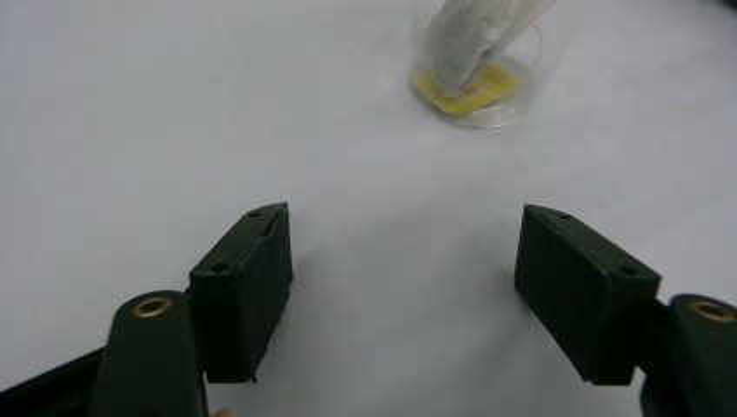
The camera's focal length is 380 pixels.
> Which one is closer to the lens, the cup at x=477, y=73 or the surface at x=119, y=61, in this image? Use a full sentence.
In the depth comparison of the cup at x=477, y=73 and the surface at x=119, y=61, the closer one is the cup at x=477, y=73.
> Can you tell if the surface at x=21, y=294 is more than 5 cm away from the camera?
Yes.
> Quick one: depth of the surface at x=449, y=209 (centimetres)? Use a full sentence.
From where the picture was taken, the surface at x=449, y=209 is about 11.9 cm away.
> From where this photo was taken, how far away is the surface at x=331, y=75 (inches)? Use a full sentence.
In this image, the depth of the surface at x=331, y=75 is roughly 5.9 in.
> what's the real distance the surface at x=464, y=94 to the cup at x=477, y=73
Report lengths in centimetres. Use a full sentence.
The cup at x=477, y=73 lies at a distance from the surface at x=464, y=94 of about 1.1 cm.
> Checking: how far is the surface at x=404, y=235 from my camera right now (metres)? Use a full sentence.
Measured from the camera, the surface at x=404, y=235 is 0.115 m away.
